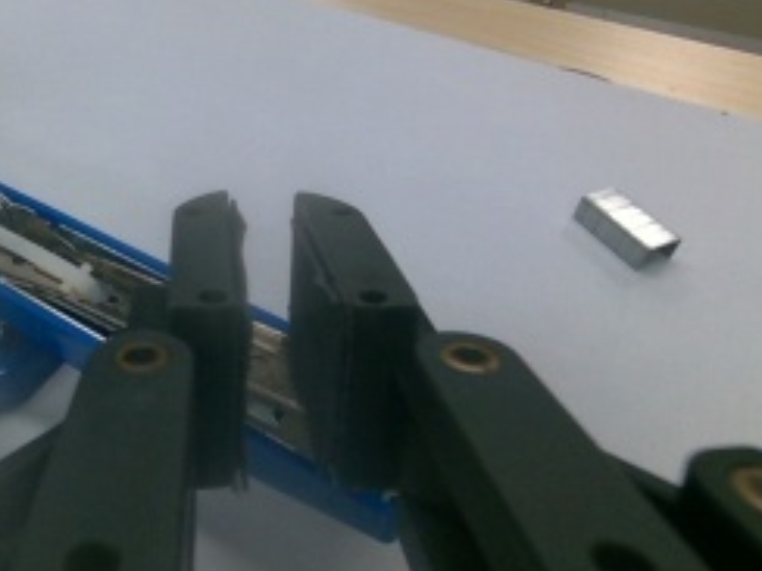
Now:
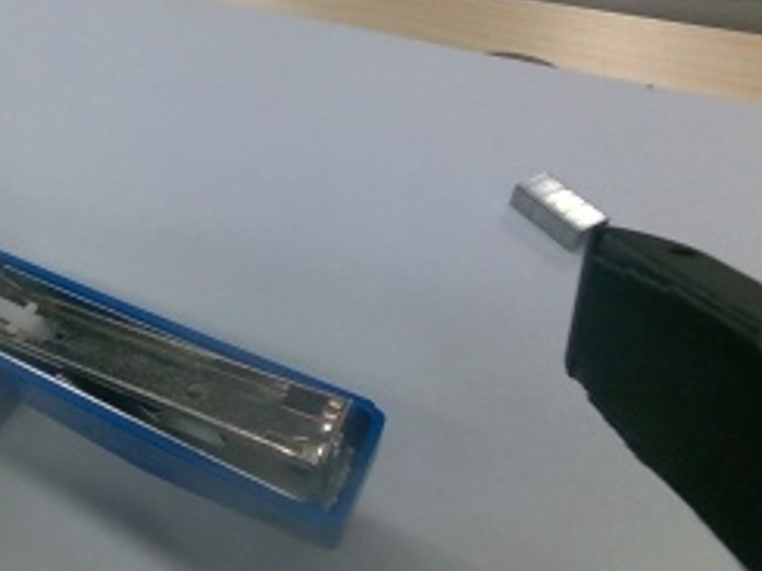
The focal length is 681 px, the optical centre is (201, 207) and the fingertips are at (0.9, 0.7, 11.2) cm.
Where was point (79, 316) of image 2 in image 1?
[132, 279]
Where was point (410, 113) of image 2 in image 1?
[472, 118]
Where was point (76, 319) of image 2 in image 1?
[129, 282]
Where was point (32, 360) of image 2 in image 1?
[85, 320]
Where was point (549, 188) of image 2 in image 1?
[617, 204]
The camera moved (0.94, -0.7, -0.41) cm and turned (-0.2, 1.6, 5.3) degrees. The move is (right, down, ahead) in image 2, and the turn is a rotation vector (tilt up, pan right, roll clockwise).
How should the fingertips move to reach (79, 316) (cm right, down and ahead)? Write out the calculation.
In image 1: (132, 279)
Lens distortion: small
Without the rotation = (132, 279) rotated by (0.2, -1.6, -5.3) degrees = (120, 284)
Disparity in x = 120 - 79 = 41 px
Pixels from centre = 120 - 201 = -81 px
Depth = (focal length * move right - pixels from centre * move ahead) / disparity = (681 * 0.94 - (-81) * (-0.41)) / 41 = (640.14 - 33.21) / 41 = 606.93 / 41 = 14.8 cm
Right of the camera = (x - centre x) * depth / focal length = (79 - 201) * 14.8 / 681 = -2.7 cm
Down from the camera = (y - centre y) * depth / focal length = (316 - 207) * 14.8 / 681 = 2.4 cm
From the fingertips = (right, down, depth) - fingertips = (-2.7, 2.4, 14.8) - (0.9, 0.7, 11.2) = (-3.6, 1.7, 3.6) cm
Between the fingers? no
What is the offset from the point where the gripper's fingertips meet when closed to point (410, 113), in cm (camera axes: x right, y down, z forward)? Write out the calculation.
In image 1: (472, 118)
Lens distortion: small
Without the rotation = (472, 118) rotated by (0.2, -1.6, -5.3) degrees = (441, 93)
Disparity in x = 441 - 410 = 31 px
Pixels from centre = 441 - 201 = 240 px
Depth = (focal length * move right - pixels from centre * move ahead) / disparity = (681 * 0.94 - 240 * (-0.41)) / 31 = (640.14 - (-98.4)) / 31 = 738.54 / 31 = 23.8 cm
Right of the camera = (x - centre x) * depth / focal length = (410 - 201) * 23.8 / 681 = 7.3 cm
Down from the camera = (y - centre y) * depth / focal length = (113 - 207) * 23.8 / 681 = -3.3 cm
From the fingertips = (right, down, depth) - fingertips = (7.3, -3.3, 23.8) - (0.9, 0.7, 11.2) = (6.4, -4.0, 12.6) cm
Between the fingers? no
